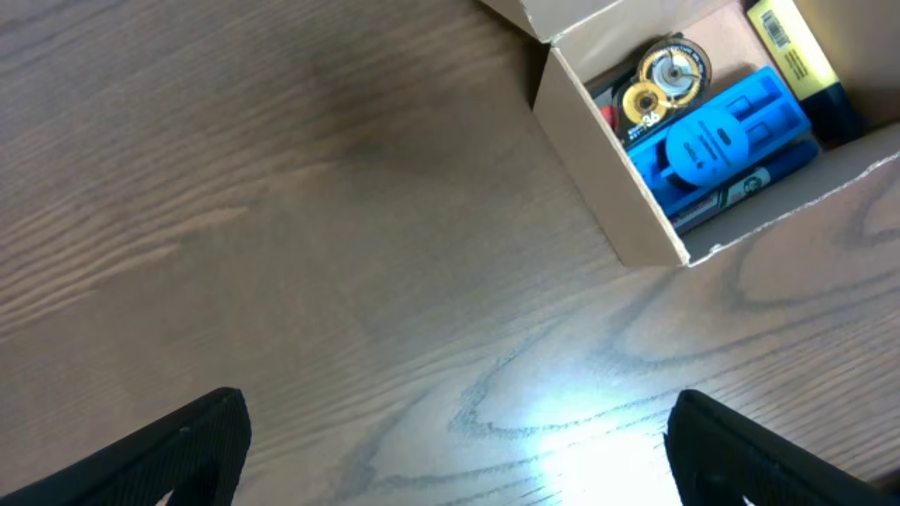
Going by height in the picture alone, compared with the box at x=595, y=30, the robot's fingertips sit lower.
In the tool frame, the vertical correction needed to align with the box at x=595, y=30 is 7.3 cm up.
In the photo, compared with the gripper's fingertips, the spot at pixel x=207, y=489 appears lower.
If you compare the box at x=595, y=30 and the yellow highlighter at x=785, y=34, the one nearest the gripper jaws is the box.
